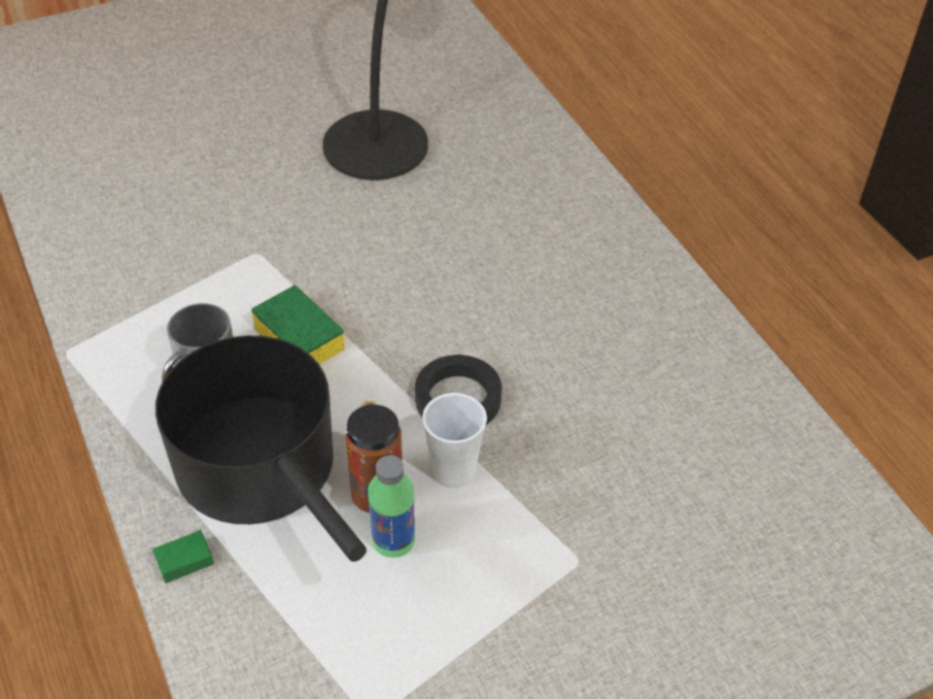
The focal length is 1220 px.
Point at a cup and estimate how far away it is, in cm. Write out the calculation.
Pixel: (454, 425)
Opposite edges: (454, 393), (454, 487)
Span in the image = 487 − 393 = 94 px
Real span ≈ 11.5 cm
Depth = focal length × real span / span in the image = 1220 × 11.5 / 94 = 149.3 cm
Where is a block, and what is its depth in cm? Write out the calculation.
Pixel: (183, 556)
Opposite edges: (158, 566), (208, 546)
Span in the image = √((208 − 158)² + (566 − 546)²) = 54 px
Real span ≈ 5.8 cm
Depth = focal length × real span / span in the image = 1220 × 5.8 / 54 = 131.0 cm
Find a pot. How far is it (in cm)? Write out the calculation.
Pixel: (250, 425)
Opposite edges: (174, 477), (331, 440)
Span in the image = √((331 − 174)² + (477 − 440)²) = 161 px
Real span ≈ 18.4 cm
Depth = focal length × real span / span in the image = 1220 × 18.4 / 161 = 139.4 cm
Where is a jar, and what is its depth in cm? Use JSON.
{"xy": [368, 447], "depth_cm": 134.2}
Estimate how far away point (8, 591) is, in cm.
224.1
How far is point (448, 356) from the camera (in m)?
1.577
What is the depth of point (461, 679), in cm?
130.1
